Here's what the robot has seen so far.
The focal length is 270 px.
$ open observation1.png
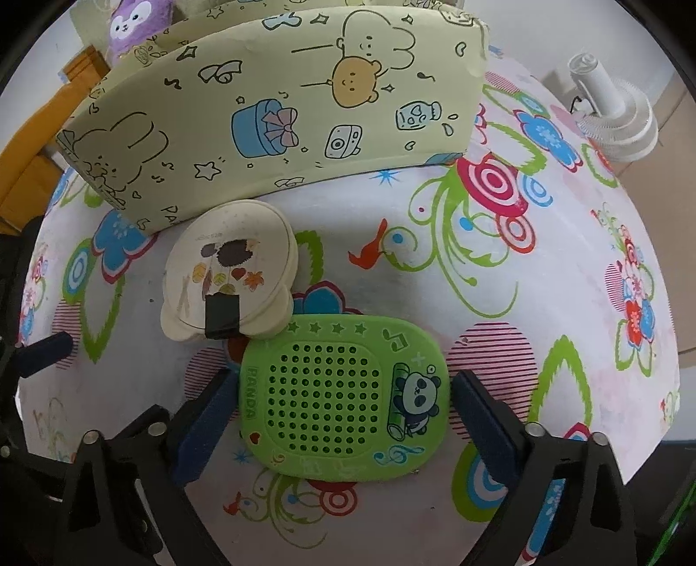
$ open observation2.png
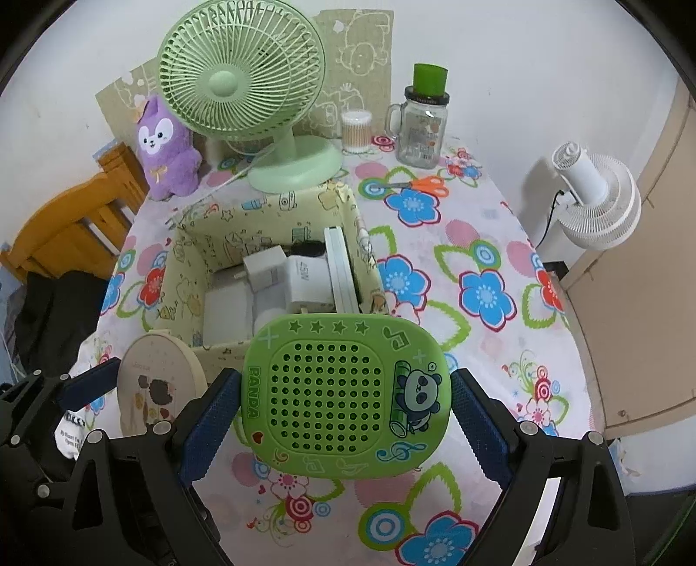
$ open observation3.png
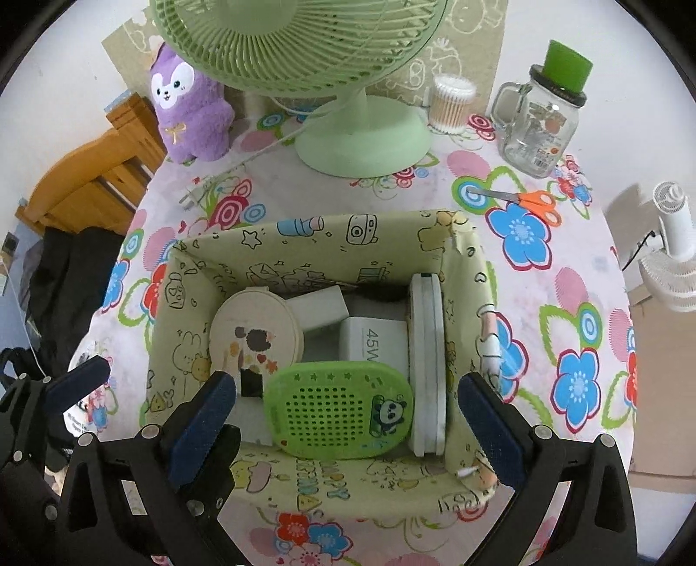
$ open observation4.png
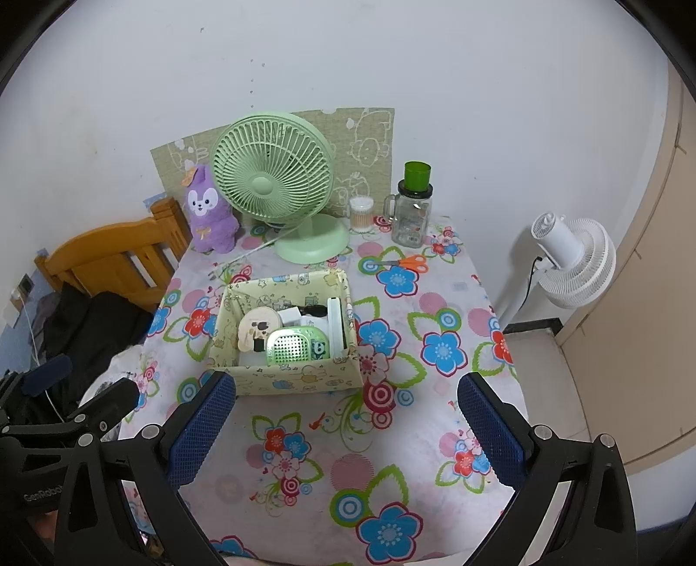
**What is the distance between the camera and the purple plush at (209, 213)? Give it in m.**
0.534 m

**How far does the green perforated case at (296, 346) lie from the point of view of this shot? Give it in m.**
0.371 m

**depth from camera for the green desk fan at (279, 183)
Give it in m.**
0.375 m

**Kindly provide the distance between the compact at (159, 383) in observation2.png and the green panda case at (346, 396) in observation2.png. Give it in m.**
0.107 m

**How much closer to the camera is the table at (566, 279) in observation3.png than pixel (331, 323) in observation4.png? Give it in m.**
0.187 m

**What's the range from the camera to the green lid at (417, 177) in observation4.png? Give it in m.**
0.458 m

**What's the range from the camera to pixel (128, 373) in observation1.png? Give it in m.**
0.112 m

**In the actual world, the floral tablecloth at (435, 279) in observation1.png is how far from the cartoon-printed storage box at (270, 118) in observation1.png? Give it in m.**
0.104 m

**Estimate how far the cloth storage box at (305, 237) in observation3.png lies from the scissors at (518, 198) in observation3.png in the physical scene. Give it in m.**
0.260 m

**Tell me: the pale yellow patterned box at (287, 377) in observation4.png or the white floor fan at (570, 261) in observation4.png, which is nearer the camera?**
The pale yellow patterned box

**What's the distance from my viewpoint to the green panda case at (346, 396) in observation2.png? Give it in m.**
0.104 m

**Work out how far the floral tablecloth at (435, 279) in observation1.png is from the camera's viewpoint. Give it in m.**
0.125 m

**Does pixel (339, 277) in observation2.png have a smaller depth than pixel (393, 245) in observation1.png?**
No

